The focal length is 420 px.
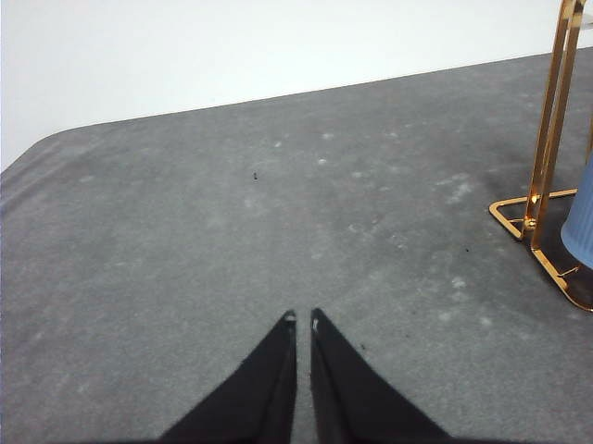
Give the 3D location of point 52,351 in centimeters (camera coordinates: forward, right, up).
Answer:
(28.9, -17.2, -8.8)

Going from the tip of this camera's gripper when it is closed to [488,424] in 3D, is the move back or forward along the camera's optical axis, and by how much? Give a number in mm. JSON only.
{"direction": "forward", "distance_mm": 87}

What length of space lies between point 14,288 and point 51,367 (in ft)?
0.38

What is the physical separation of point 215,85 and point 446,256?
19.77 inches

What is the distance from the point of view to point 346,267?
321 mm

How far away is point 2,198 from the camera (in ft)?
1.66

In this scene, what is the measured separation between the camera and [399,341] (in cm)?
25.9

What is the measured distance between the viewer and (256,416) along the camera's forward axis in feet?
0.24

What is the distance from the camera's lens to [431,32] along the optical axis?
0.67m

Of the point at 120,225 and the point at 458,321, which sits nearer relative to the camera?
the point at 458,321

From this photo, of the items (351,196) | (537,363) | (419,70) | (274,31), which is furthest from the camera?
(419,70)

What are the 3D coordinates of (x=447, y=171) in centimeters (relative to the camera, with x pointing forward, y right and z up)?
(42.3, 14.4, 5.1)

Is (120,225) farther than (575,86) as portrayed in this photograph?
No

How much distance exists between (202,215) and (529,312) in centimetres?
28.9

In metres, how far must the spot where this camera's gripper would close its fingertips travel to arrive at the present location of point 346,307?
0.17

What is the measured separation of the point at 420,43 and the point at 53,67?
56.7cm

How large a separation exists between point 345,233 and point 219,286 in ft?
0.37

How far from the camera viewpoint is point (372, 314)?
27.9cm

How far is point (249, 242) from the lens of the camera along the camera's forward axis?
0.36 meters

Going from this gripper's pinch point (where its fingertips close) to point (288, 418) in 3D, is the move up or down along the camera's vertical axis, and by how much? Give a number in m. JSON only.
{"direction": "down", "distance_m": 0.019}

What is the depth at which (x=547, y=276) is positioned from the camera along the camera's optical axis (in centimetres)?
28.8

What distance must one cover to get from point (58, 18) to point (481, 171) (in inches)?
23.88

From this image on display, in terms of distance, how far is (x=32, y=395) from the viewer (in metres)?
0.26

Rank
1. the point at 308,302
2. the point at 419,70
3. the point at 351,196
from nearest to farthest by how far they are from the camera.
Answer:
1. the point at 308,302
2. the point at 351,196
3. the point at 419,70

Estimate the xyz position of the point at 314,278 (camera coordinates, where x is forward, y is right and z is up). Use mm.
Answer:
(316, 8, -43)

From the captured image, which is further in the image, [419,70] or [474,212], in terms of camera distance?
[419,70]

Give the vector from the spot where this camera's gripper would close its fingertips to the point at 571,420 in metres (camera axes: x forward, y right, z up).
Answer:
(0.083, 0.130, -0.068)
